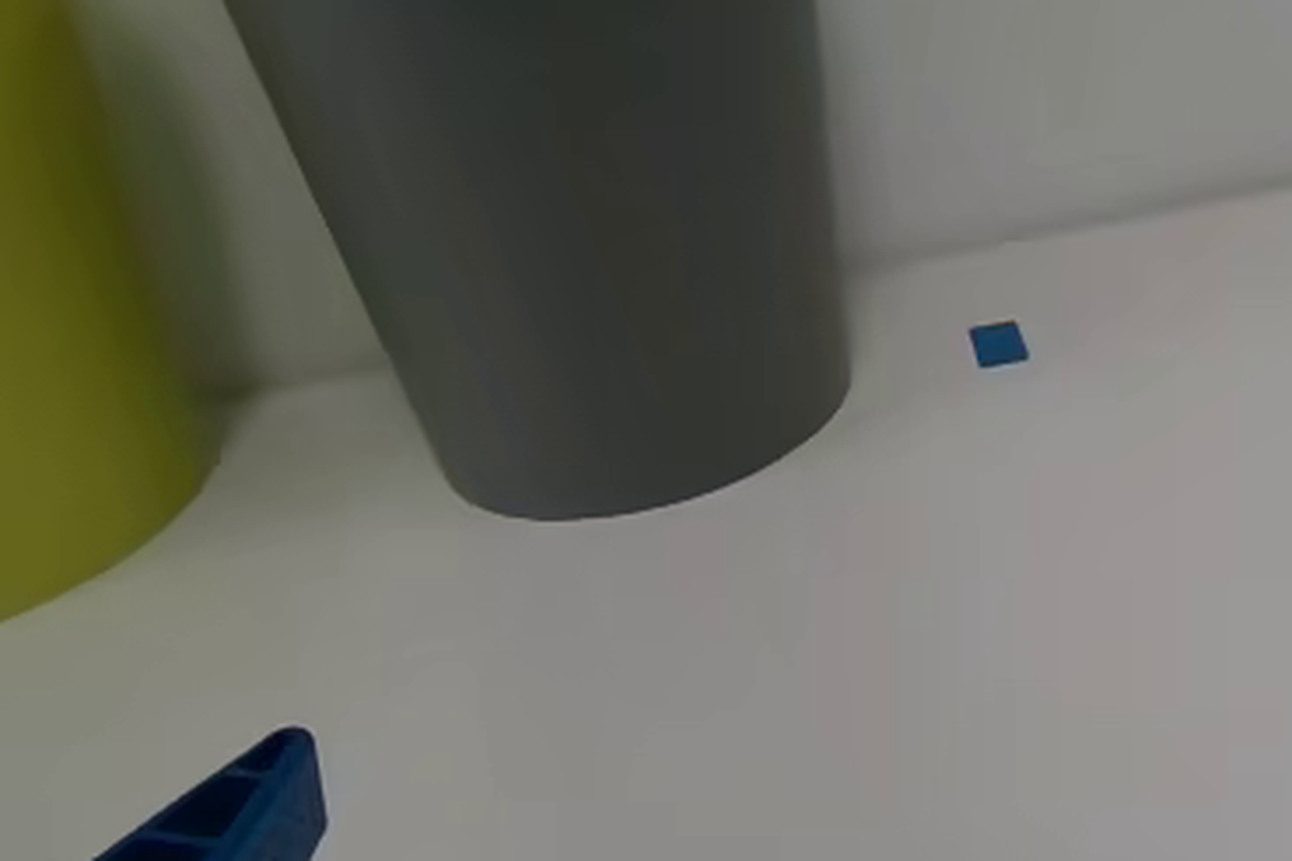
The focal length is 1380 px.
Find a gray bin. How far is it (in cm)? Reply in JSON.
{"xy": [565, 110], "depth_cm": 38.8}
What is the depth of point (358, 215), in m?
0.418
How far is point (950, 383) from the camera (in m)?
0.499
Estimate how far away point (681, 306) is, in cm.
42.5
